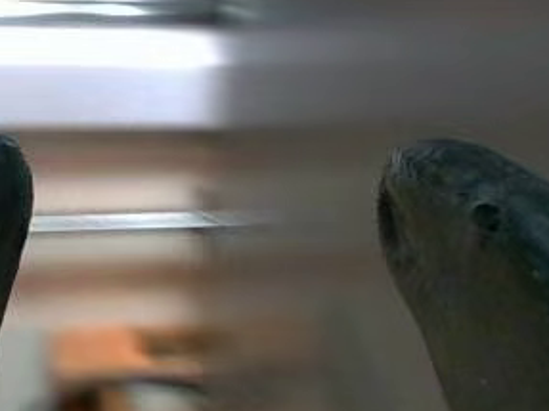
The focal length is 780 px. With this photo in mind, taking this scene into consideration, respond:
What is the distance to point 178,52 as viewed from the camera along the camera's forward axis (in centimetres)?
38.0

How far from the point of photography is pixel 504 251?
7.7cm

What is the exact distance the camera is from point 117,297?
16.84 inches

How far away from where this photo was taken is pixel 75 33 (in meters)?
0.379

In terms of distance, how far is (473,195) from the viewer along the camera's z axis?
85 millimetres

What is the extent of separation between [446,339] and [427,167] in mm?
20

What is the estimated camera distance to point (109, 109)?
0.370 metres

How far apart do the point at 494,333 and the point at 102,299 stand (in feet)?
1.199

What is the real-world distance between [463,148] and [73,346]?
0.359m

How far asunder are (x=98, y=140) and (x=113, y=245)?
2.43 inches

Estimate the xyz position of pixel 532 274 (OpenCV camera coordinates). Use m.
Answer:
(0.022, 0.006, 0.074)

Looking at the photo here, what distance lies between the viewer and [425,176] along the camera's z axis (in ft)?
0.310

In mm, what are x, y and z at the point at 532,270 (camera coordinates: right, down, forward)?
(22, 5, 74)

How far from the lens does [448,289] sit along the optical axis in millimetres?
91

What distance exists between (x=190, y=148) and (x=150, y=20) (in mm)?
75

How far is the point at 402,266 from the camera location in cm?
10.5

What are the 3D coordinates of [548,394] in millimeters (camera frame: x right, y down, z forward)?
(23, 16, 73)

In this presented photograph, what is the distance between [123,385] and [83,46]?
0.577 ft
